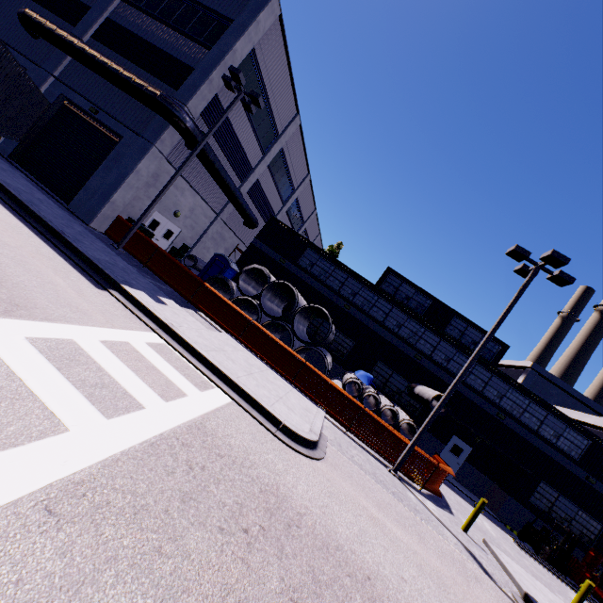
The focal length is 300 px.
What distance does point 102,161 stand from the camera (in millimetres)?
15273

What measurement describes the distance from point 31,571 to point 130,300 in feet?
25.1

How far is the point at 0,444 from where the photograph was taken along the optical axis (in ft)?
9.45

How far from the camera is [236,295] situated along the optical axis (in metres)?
17.1

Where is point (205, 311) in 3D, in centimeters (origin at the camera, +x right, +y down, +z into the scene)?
(-438, 45, 1382)

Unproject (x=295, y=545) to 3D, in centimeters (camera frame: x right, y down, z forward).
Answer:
(-9, 355, 439)

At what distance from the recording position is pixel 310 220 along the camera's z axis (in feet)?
129

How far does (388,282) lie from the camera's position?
983 inches

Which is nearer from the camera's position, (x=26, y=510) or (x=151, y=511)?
(x=26, y=510)

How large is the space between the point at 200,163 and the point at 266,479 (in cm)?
1809

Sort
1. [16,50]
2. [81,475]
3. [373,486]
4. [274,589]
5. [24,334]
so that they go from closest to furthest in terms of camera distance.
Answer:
[81,475], [274,589], [24,334], [373,486], [16,50]

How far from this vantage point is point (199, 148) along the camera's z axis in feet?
48.6

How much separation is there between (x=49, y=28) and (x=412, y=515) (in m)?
26.5

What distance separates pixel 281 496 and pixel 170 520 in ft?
7.91

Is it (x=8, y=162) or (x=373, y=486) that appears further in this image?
(x=8, y=162)

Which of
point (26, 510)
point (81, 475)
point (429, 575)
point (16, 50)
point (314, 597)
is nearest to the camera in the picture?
point (26, 510)

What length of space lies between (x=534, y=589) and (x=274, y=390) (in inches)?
412

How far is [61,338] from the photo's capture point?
508 centimetres

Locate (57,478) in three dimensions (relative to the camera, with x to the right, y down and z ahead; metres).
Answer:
(-2.39, 1.73, 2.95)

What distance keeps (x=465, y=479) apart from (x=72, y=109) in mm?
33413

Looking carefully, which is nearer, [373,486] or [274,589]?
[274,589]

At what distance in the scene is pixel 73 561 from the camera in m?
2.45

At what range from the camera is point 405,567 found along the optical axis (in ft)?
19.6
